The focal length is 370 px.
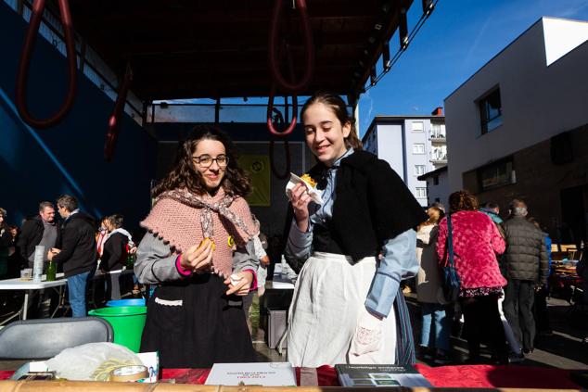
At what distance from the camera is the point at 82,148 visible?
8.26 m

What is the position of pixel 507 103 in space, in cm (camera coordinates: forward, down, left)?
(1407, -349, -805)

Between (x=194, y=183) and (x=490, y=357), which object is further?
(x=490, y=357)

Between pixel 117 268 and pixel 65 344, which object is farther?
pixel 117 268

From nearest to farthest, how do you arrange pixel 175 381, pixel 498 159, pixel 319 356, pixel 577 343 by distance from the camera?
pixel 175 381 → pixel 319 356 → pixel 577 343 → pixel 498 159

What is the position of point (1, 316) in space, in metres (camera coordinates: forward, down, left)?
(5.66, 1.82, 4.43)

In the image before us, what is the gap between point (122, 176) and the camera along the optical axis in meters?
10.3

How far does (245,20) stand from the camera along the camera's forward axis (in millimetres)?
8086

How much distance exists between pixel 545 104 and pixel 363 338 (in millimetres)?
13909

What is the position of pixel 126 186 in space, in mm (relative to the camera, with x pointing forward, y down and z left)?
(10508, -261, 4706)

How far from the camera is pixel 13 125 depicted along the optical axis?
6223 millimetres

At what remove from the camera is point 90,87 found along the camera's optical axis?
8.71 metres

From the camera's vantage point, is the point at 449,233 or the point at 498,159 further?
the point at 498,159

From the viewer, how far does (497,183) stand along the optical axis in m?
14.9

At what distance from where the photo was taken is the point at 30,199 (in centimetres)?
664

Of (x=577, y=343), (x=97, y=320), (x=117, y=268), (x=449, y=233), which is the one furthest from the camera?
(x=117, y=268)

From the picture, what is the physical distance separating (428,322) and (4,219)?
611 centimetres

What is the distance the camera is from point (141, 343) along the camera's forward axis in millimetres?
1551

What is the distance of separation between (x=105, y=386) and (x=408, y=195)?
1.11m

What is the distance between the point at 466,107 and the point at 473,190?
383cm

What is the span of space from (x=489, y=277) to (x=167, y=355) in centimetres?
332

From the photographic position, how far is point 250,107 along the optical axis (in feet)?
41.1

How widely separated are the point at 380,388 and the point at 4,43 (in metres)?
7.56
